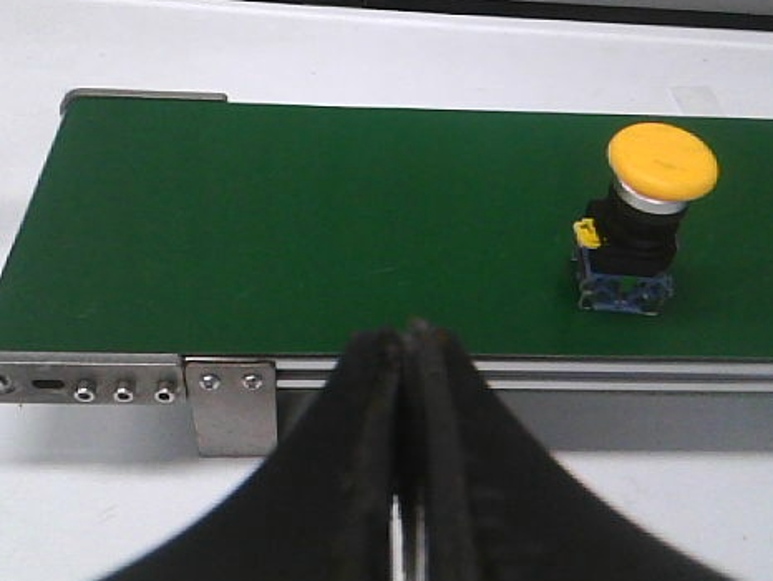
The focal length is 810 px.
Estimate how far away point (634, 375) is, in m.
0.320
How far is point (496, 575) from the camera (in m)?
0.063
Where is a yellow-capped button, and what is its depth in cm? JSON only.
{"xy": [666, 163], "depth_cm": 29.8}
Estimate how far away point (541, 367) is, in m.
0.312
